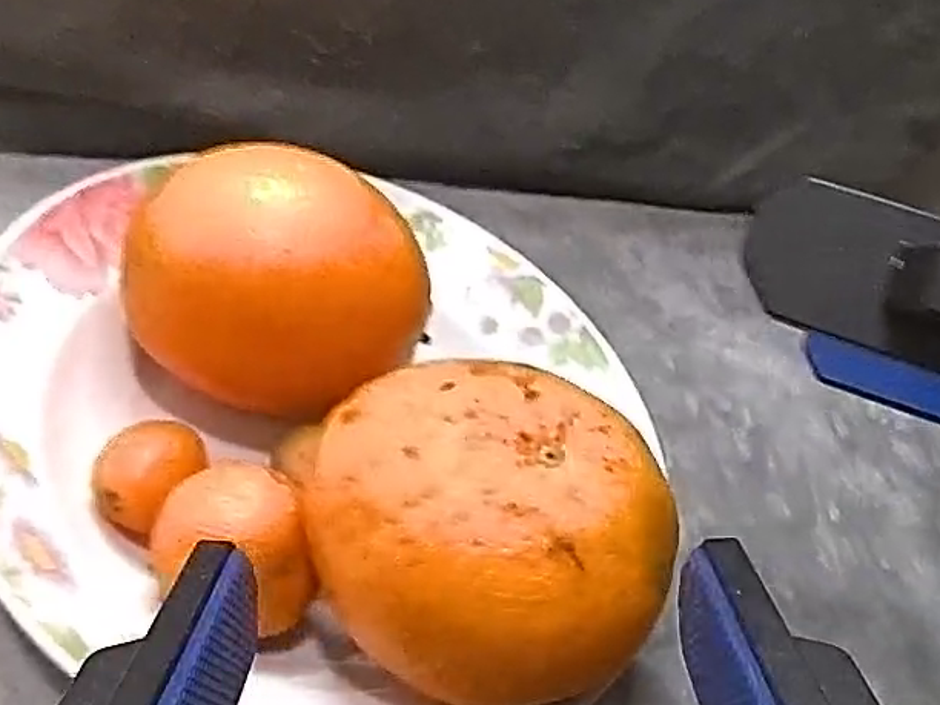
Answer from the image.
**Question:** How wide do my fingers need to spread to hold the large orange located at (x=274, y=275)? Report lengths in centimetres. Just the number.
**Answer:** 7.2

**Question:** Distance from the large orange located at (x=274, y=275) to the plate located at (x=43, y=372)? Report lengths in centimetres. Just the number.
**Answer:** 6.1

